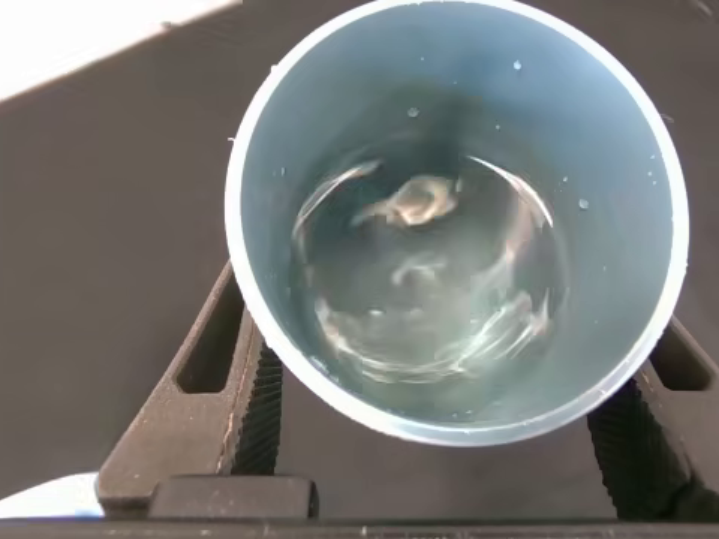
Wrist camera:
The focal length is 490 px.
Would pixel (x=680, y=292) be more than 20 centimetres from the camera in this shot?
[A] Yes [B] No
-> [A]
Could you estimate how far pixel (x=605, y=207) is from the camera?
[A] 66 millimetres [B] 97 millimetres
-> [B]
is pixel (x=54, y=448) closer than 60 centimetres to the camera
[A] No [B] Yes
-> [B]
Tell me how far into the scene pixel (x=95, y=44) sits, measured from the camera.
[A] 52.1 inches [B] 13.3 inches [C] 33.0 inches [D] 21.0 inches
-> [B]
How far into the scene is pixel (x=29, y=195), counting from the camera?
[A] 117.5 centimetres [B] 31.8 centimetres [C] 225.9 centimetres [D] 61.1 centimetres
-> [B]
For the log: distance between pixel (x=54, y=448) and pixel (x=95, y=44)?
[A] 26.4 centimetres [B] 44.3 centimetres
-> [A]
